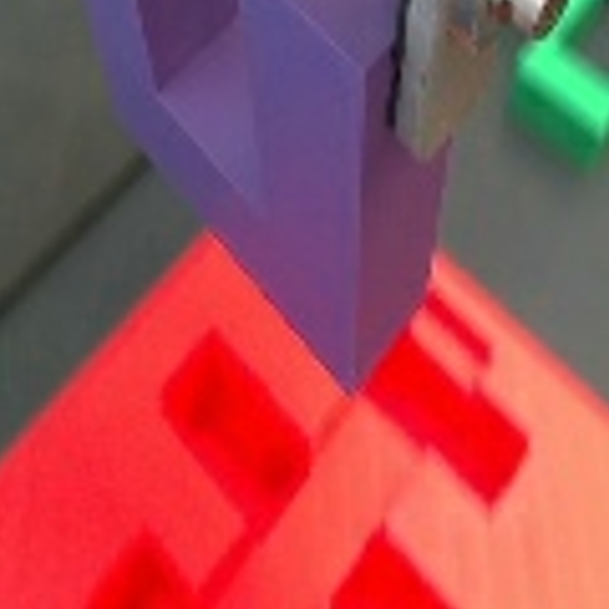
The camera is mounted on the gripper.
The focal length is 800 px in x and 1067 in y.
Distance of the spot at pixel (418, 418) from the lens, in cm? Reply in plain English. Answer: Seen from the camera, the spot at pixel (418, 418) lies at a depth of 40.9 centimeters.
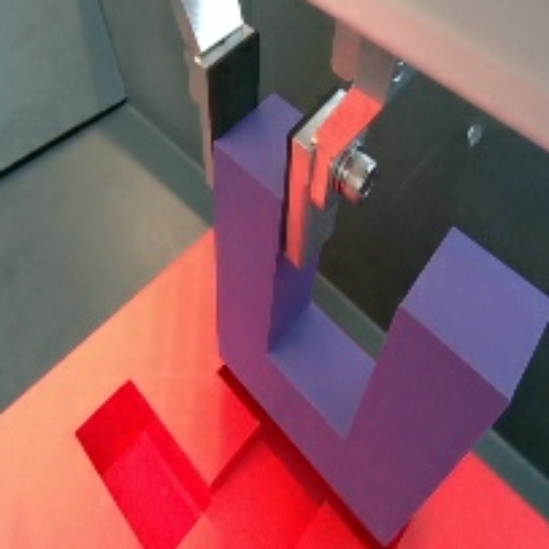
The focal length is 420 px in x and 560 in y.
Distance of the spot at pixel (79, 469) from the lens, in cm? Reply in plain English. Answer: Seen from the camera, the spot at pixel (79, 469) lies at a depth of 18.9 centimeters.
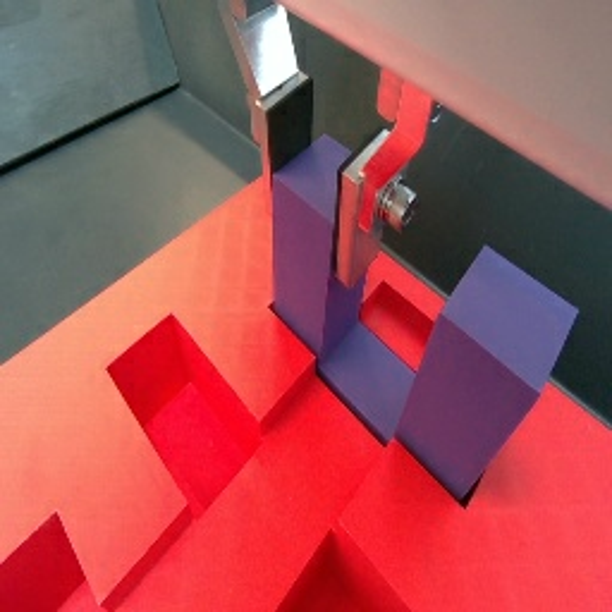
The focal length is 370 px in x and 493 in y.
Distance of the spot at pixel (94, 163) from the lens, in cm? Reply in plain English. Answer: Seen from the camera, the spot at pixel (94, 163) lies at a depth of 32.8 centimeters.
